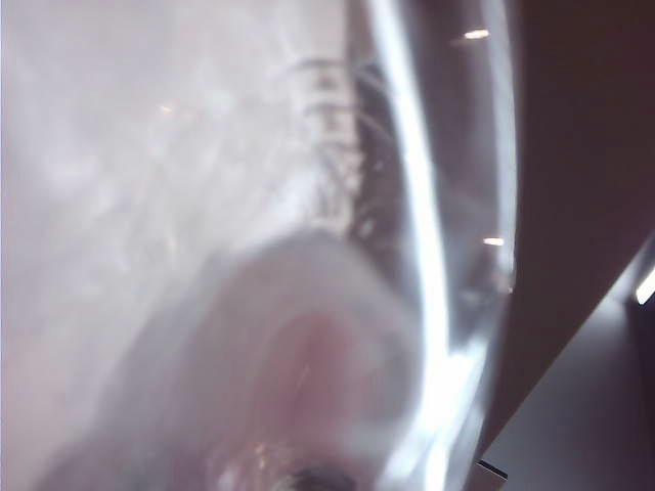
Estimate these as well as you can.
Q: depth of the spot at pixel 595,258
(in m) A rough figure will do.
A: 0.49
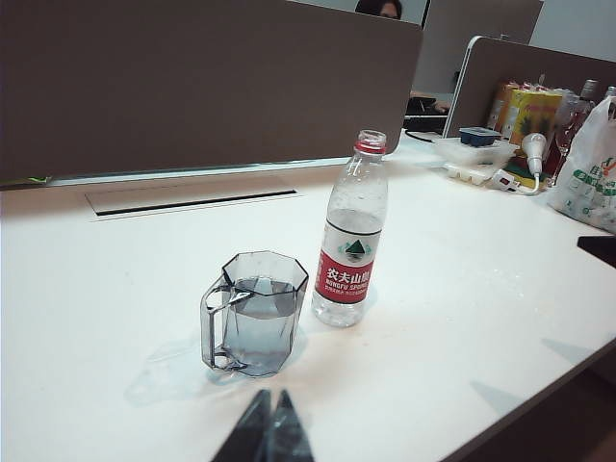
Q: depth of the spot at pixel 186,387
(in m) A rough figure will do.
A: 0.41
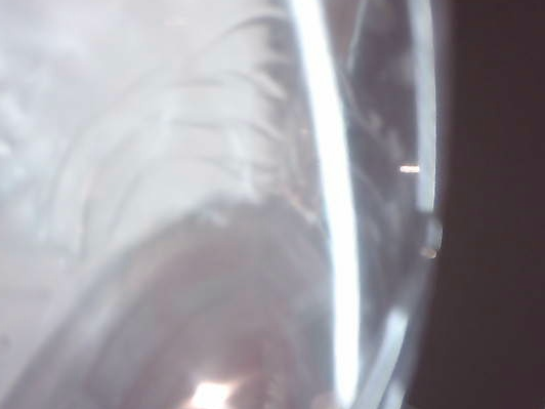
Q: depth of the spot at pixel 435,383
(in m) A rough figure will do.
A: 0.66
